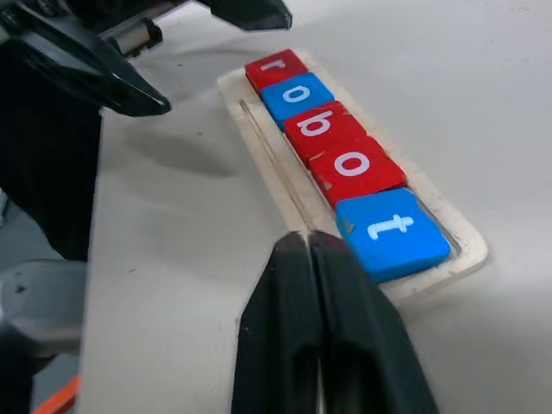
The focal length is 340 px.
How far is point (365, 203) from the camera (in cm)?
12.5
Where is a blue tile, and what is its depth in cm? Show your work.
Pixel: (395, 241)
Opposite edges: (366, 195), (417, 271)
Apparent size = sqrt((417 - 366)^2 + (271 - 195)^2) = 92 px
Real size: about 3.2 cm
Depth = focal length * real size / apparent size = 340 * 3.2 / 92 = 11.8 cm
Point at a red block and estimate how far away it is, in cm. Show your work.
Pixel: (280, 66)
Opposite edges: (250, 81), (298, 58)
Apparent size = sqrt((298 - 250)^2 + (81 - 58)^2) = 53 px
Real size: about 3.2 cm
Depth = focal length * real size / apparent size = 340 * 3.2 / 53 = 20.5 cm
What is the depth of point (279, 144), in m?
0.165
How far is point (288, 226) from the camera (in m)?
0.136
